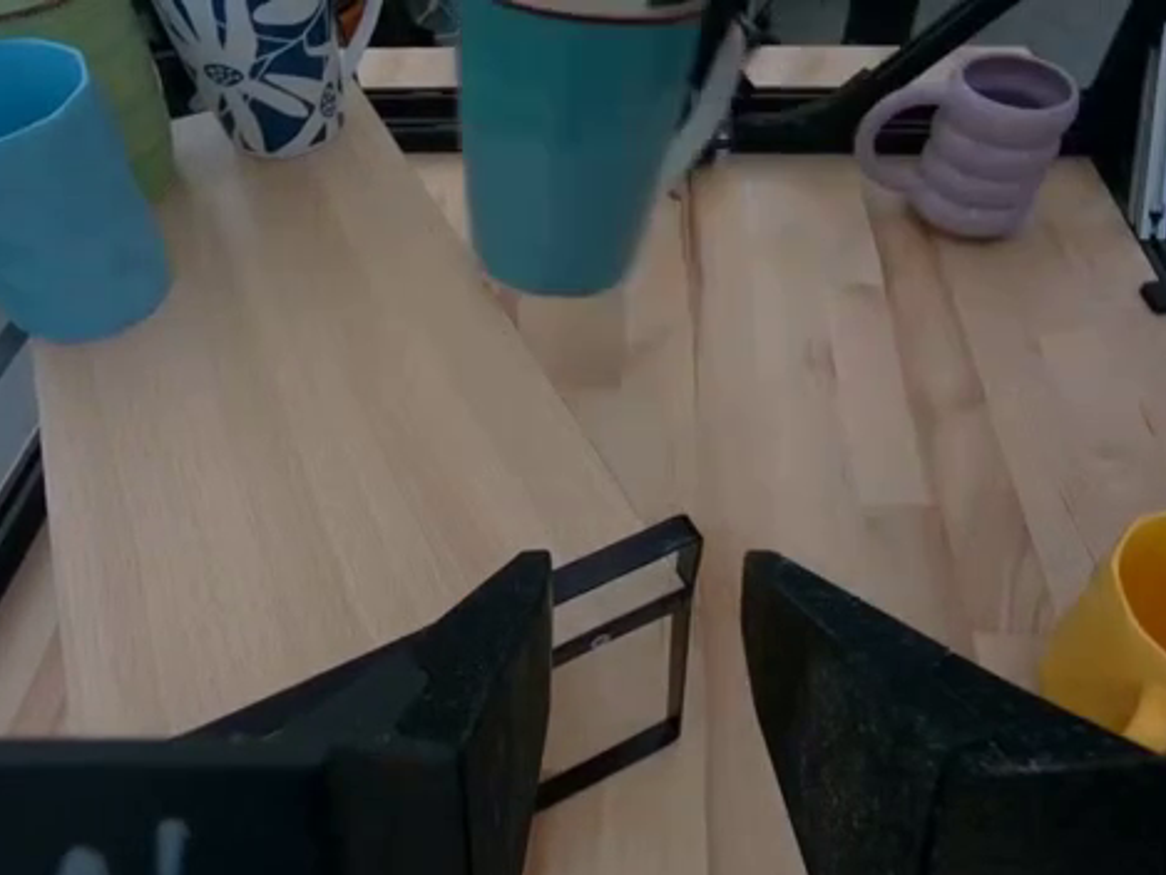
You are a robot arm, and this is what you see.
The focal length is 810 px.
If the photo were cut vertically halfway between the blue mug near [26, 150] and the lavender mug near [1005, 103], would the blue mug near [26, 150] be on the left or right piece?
Left.

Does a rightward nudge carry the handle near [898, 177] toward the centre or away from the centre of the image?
Away from the centre.

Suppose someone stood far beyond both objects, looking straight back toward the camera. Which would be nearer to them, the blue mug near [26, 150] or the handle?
The handle.

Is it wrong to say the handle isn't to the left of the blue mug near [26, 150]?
No.

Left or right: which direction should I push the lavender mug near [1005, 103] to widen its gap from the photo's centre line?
Right.

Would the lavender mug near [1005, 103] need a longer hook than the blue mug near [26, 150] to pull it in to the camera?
Yes.

